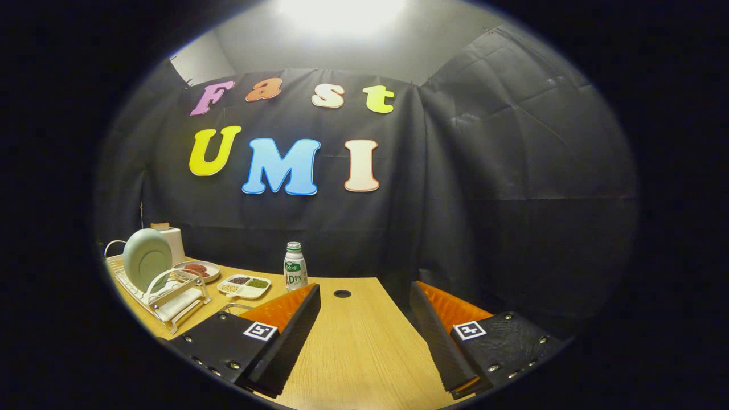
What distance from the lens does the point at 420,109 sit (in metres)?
0.956

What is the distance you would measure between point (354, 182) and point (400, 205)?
0.260 metres

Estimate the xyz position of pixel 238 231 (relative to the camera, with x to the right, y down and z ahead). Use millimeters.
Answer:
(-606, 103, 708)

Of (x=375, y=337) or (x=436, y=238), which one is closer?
(x=375, y=337)

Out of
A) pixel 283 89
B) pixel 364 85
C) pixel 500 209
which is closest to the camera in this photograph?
pixel 500 209

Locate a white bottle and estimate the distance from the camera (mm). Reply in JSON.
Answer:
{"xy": [294, 265], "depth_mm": 426}

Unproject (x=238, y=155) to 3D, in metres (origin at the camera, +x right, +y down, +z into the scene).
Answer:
(-0.647, -0.323, 0.715)

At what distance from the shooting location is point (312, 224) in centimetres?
82.3

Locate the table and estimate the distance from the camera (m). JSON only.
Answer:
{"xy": [358, 341], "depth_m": 0.288}

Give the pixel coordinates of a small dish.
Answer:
[199, 270]

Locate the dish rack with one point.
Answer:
[171,302]

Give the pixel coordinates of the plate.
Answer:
(147, 258)

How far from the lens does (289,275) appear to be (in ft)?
1.375

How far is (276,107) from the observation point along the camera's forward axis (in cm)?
77.2

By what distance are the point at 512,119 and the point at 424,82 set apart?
0.894 metres

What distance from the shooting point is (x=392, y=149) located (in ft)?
3.021

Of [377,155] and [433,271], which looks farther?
[377,155]

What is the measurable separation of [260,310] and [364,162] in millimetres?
884

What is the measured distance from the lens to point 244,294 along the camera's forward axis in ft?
1.282

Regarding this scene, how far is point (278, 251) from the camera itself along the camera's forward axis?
766 mm

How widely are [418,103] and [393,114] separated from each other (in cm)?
21.3

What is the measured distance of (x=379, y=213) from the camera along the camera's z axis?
88.8cm
